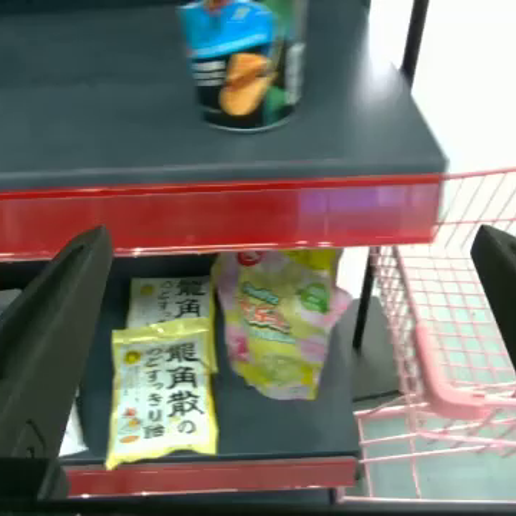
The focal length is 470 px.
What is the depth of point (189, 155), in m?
0.252
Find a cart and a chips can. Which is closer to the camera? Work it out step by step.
Cart: pixel (460, 410), depth ≈ 36.7 cm
Chips can: pixel (244, 33), depth ≈ 23.3 cm
Compare the depths: 23.3 < 36.7
Closer: chips can
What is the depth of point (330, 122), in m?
0.272
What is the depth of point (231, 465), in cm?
52.2
